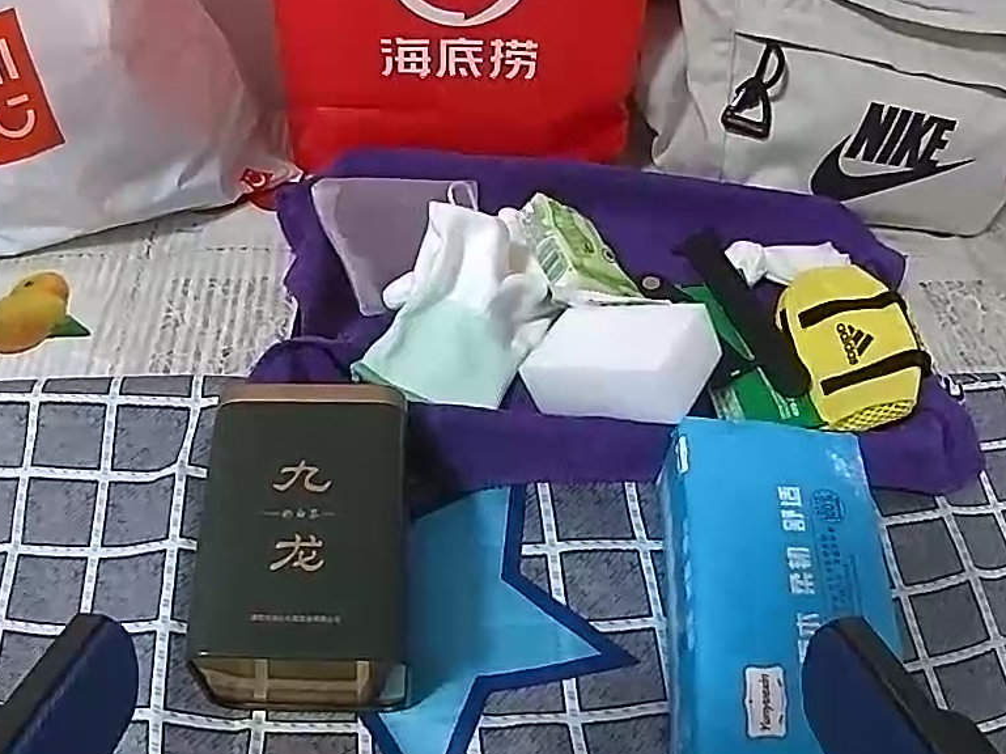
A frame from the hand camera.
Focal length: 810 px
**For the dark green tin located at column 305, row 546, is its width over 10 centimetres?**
no

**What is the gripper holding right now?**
Nothing, it looks empty

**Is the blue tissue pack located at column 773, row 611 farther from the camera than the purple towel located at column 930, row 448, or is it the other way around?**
purple towel

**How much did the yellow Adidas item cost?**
Can't tell from the photo

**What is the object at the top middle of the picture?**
It is a red bag with white Chinese characters on it.

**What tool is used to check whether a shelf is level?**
A spirit level

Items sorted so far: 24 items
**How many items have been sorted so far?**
24 items

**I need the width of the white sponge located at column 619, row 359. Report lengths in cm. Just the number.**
5.3

